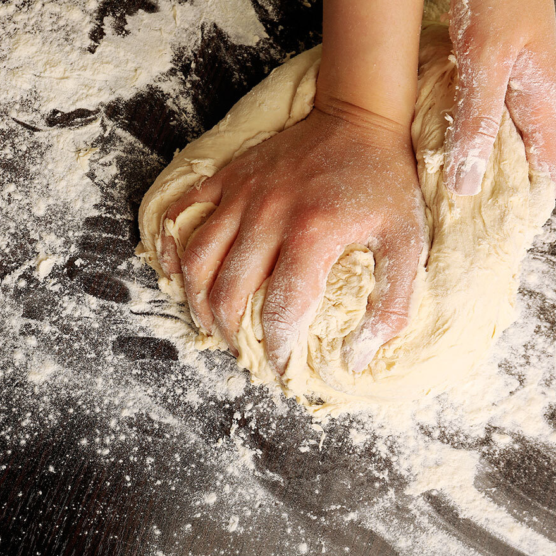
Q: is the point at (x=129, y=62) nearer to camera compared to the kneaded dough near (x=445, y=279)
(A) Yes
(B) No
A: (B)
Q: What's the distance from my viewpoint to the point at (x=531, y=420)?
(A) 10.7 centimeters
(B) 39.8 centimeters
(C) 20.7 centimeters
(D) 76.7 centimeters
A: (B)
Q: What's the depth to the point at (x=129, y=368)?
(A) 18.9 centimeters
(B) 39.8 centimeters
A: (B)
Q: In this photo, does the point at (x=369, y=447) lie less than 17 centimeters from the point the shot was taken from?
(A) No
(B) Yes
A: (A)
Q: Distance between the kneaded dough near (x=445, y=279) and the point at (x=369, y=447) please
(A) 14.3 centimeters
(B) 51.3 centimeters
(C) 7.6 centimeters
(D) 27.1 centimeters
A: (A)
